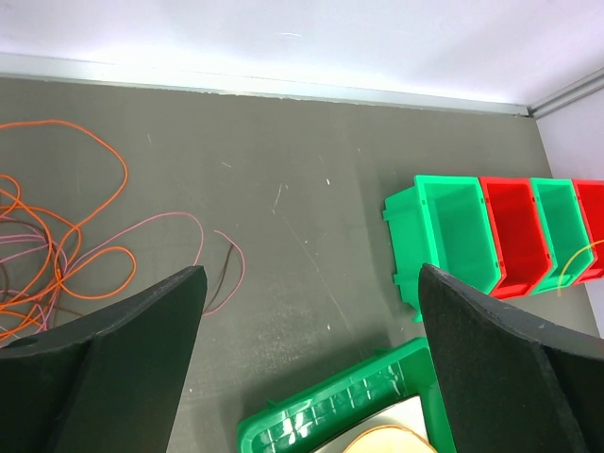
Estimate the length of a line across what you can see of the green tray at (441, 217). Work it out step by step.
Actual size ≈ 13.3 cm
Opposite edges: (394, 254), (491, 231)
Apparent size = √((491 − 394)² + (254 − 231)²) = 100 px
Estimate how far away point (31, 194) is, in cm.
33.8
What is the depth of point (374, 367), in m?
0.395
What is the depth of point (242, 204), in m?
0.429
